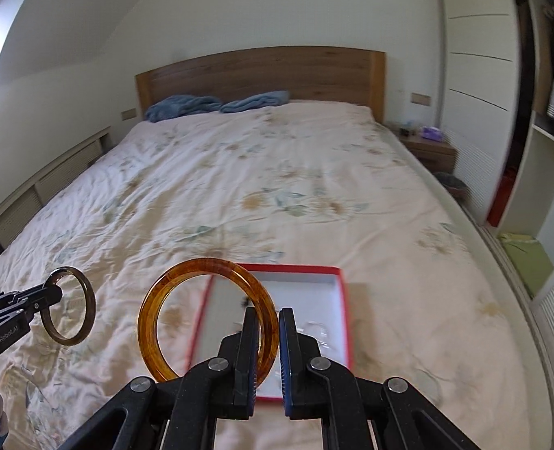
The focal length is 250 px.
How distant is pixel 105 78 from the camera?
1533 mm

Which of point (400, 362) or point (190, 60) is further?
point (190, 60)

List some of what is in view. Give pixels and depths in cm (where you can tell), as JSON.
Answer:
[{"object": "red box", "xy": [338, 272], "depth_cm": 38.7}, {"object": "nightstand", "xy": [431, 148], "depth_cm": 138.6}, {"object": "amber bangle", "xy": [165, 291]}]

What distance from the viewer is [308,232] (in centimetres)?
50.7

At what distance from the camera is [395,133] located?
4.988 ft

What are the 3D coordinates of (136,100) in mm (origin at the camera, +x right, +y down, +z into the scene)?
(-1166, -1094, 1694)

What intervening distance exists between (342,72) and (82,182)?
67.62 inches

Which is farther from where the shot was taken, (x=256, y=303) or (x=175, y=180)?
(x=175, y=180)

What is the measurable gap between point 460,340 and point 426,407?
13.56 inches

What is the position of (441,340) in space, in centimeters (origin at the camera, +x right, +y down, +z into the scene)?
(24.5, 16.1, 28.4)

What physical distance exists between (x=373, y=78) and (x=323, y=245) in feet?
5.16

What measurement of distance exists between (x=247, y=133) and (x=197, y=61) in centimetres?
97.1

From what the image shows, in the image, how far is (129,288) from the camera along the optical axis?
416mm

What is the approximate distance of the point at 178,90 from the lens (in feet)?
5.28

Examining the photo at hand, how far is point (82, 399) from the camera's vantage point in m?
0.22

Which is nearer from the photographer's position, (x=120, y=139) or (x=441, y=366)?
(x=441, y=366)

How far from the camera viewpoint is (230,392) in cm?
6.4

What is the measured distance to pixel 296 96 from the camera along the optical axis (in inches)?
63.03
